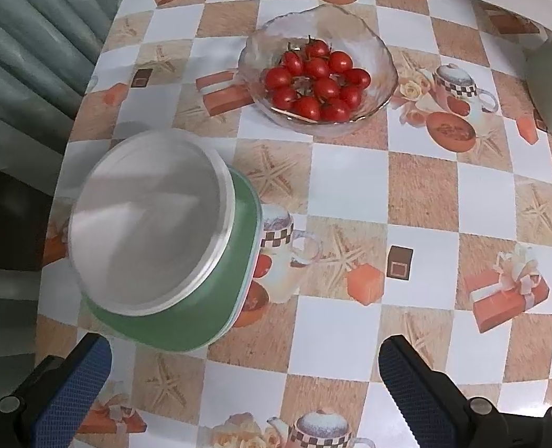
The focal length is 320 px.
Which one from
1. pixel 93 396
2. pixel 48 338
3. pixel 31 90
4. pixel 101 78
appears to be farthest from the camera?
pixel 31 90

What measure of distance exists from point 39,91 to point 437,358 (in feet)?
2.687

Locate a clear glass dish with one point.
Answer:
(376, 58)

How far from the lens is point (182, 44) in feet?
0.989

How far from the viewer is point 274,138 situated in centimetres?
26.9

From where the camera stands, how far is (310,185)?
25.8 centimetres

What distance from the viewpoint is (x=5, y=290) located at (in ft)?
1.557

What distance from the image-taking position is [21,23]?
1.353ft

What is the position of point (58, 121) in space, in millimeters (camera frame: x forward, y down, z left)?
(599, -249, 494)

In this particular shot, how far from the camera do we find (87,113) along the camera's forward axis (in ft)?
0.969

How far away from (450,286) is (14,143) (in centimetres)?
75.2

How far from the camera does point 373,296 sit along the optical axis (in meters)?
0.235

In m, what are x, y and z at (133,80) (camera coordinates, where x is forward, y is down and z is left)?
(0.297, -0.157, 0.148)

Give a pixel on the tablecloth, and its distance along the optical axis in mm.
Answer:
(423,178), 250 mm

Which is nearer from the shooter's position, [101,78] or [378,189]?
[378,189]

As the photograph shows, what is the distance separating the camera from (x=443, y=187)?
0.810 ft

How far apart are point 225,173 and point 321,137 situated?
108 millimetres

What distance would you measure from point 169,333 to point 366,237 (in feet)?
0.530
